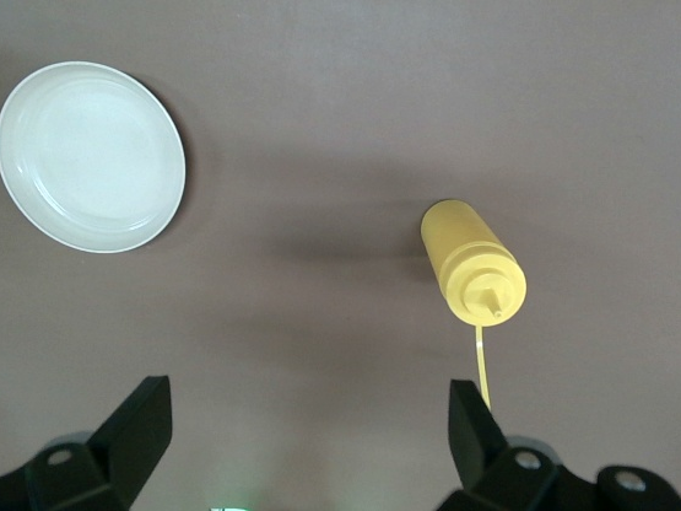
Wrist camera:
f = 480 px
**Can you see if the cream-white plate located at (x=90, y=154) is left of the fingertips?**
Yes

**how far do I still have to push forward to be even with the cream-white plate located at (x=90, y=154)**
Roughly 357 millimeters ahead of the tips.

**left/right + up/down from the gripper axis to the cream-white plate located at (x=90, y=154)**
It's 259 millimeters left and 88 millimeters up.

